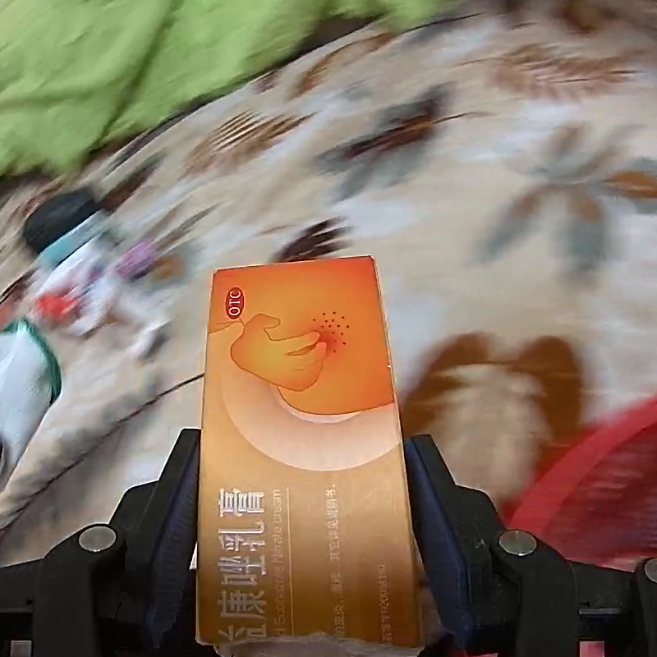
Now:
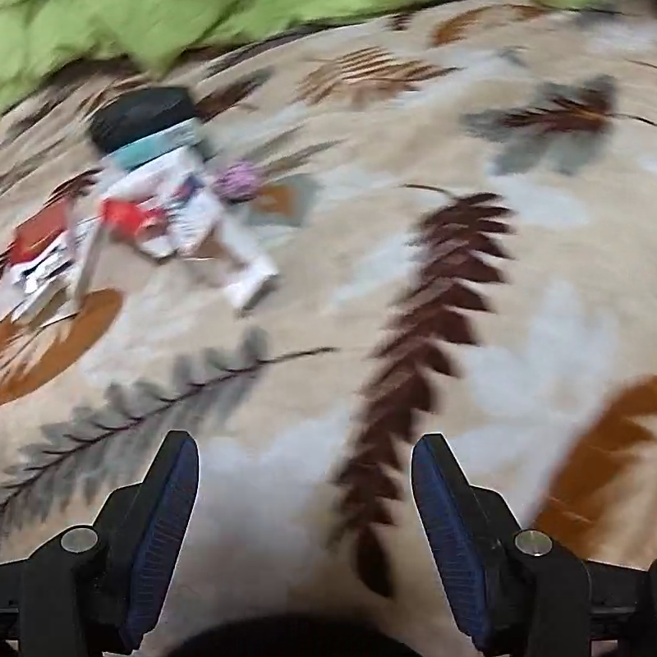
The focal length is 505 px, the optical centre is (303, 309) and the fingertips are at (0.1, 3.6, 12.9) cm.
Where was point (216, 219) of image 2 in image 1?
[114, 295]
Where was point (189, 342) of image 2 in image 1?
[113, 392]
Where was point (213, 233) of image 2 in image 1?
[113, 307]
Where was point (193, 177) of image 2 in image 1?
[98, 265]
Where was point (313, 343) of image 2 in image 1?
[197, 372]
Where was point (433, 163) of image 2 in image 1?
[286, 205]
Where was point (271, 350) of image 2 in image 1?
[167, 384]
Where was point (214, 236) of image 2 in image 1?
[114, 309]
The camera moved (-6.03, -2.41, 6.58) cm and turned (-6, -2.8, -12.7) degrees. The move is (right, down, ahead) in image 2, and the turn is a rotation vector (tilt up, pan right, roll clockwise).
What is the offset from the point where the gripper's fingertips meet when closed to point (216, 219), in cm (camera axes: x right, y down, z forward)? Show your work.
Same point in image 1: (114, 295)
Lens distortion: too large to triangulate
Depth by eye ≈ 27.9 cm
Right of the camera ≈ -4.9 cm
Down from the camera ≈ -5.1 cm
From the fingertips = (right, down, depth) - fingertips = (-4.9, -5.1, 27.9) - (0.1, 3.6, 12.9) = (-5.0, -8.7, 15.0) cm
Between the fingers? no
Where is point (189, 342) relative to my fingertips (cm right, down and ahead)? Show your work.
Same point in image 1: (113, 392)
Lens distortion: too large to triangulate
Depth by eye ≈ 27.9 cm
Right of the camera = (x - centre x) · depth / focal length = (189 - 303) · 27.9 / 505 = -6.3 cm
Down from the camera = (y - centre y) · depth / focal length = (342 - 309) · 27.9 / 505 = 1.8 cm
From the fingertips = (right, down, depth) - fingertips = (-6.3, 1.8, 27.9) - (0.1, 3.6, 12.9) = (-6.4, -1.8, 15.0) cm
Between the fingers? no
